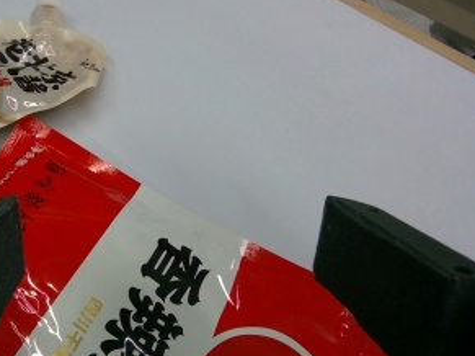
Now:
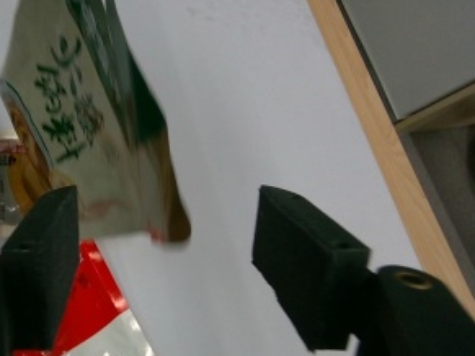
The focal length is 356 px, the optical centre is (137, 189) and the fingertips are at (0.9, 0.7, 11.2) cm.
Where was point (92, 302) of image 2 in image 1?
[83, 188]
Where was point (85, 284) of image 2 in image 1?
[62, 172]
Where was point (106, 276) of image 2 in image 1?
[70, 148]
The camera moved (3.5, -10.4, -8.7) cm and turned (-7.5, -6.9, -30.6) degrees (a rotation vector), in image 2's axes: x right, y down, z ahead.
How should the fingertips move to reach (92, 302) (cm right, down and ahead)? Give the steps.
In image 1: (83, 188)
Lens distortion: small
Without the rotation = (83, 188) rotated by (7.5, 6.9, 30.6) degrees = (144, 127)
Shift in y = 127 - 302 = -175 px
Pixels from centre = 127 - 189 = -62 px
Depth = (focal length * move down - pixels from centre * move ahead) / shift = (356 * (-10.4) - (-62) * (-8.7)) / (-175) = (-3702.4 - 539.4) / (-175) = -4241.8 / (-175) = 24.2 cm
Right of the camera = (x - centre x) * depth / focal length = (92 - 137) * 24.2 / 356 = -3.1 cm
Down from the camera = (y - centre y) * depth / focal length = (302 - 189) * 24.2 / 356 = 7.7 cm
Offset = (right, down, depth) - fingertips = (-3.1, 7.7, 24.2) - (0.9, 0.7, 11.2) = (-4.0, 7.0, 13.0) cm
Between the fingers? no
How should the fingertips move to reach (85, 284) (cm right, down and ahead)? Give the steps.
In image 1: (62, 172)
Lens distortion: small
Without the rotation = (62, 172) rotated by (7.5, 6.9, 30.6) degrees = (134, 102)
Shift in y = 102 - 284 = -182 px
Pixels from centre = 102 - 189 = -87 px
Depth = (focal length * move down - pixels from centre * move ahead) / shift = (356 * (-10.4) - (-87) * (-8.7)) / (-182) = (-3702.4 - 756.9) / (-182) = -4459.3 / (-182) = 24.5 cm
Right of the camera = (x - centre x) * depth / focal length = (85 - 137) * 24.5 / 356 = -3.6 cm
Down from the camera = (y - centre y) * depth / focal length = (284 - 189) * 24.5 / 356 = 6.5 cm
Offset = (right, down, depth) - fingertips = (-3.6, 6.5, 24.5) - (0.9, 0.7, 11.2) = (-4.5, 5.8, 13.3) cm
Between the fingers? no
